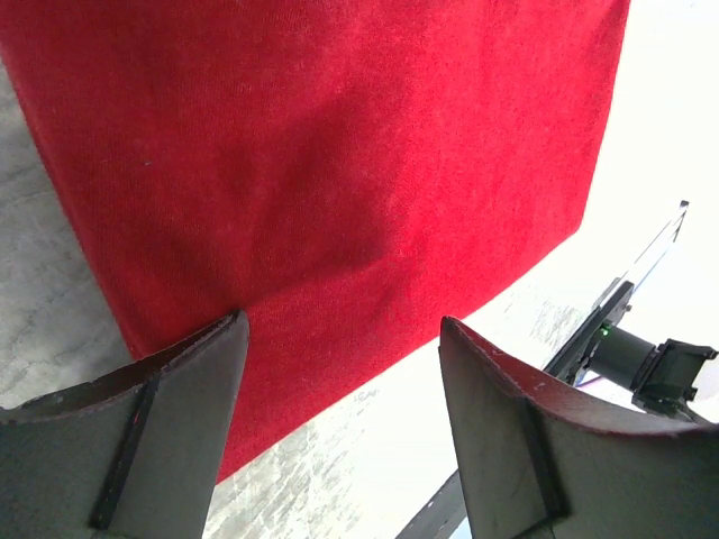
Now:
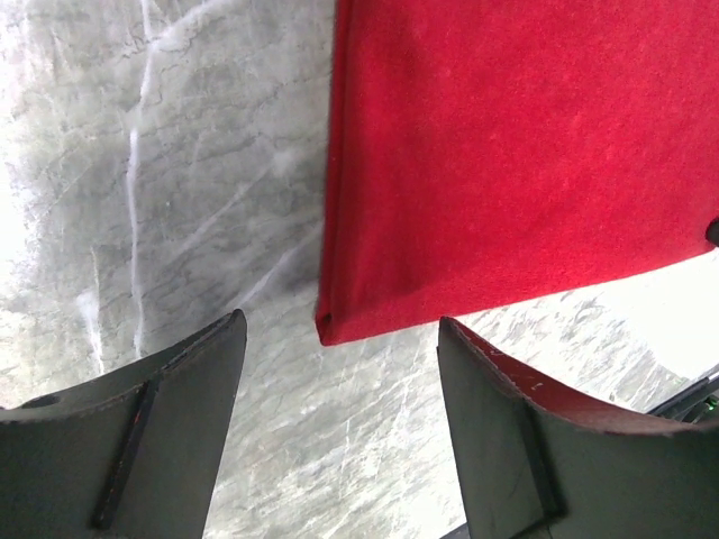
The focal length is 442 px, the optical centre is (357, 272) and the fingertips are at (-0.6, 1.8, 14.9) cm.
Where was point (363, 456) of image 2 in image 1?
[288, 530]
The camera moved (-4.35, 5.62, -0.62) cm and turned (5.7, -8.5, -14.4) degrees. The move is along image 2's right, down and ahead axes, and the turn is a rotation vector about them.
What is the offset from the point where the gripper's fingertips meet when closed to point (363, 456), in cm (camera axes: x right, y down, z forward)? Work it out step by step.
In image 1: (288, 530)
Lens distortion: small
Without the rotation = (288, 530) rotated by (-5.7, 8.5, 14.4) degrees = (281, 567)
Disparity in y = 567 - 456 = 111 px
Pixels from centre = 567 - 272 = 295 px
Depth = (focal length * move down - pixels from centre * move ahead) / disparity = (442 * 5.62 - 295 * (-0.62)) / 111 = (2484.04 - (-182.9)) / 111 = 2666.94 / 111 = 24.0 cm
Right of the camera = (x - centre x) * depth / focal length = (363 - 357) * 24.0 / 442 = 0.3 cm
Down from the camera = (y - centre y) * depth / focal length = (456 - 272) * 24.0 / 442 = 10.0 cm
Offset = (right, down, depth) - fingertips = (0.3, 10.0, 24.0) - (-0.6, 1.8, 14.9) = (0.9, 8.2, 9.1) cm
Is that point where the fingertips would close? no
